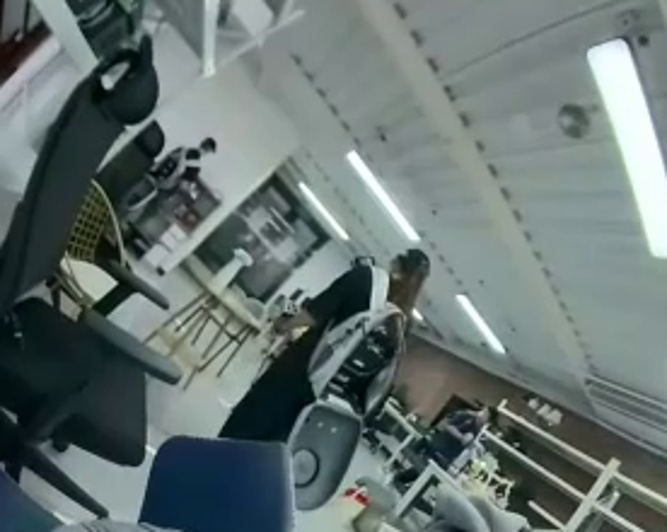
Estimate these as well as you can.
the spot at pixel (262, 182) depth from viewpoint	539 centimeters
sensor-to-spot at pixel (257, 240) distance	539 centimeters
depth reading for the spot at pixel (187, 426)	218 centimeters
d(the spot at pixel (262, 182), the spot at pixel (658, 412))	583 centimeters
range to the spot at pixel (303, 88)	465 centimeters
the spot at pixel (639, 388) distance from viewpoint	293 centimeters
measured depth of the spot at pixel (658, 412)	264 centimeters
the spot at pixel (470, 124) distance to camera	282 centimeters
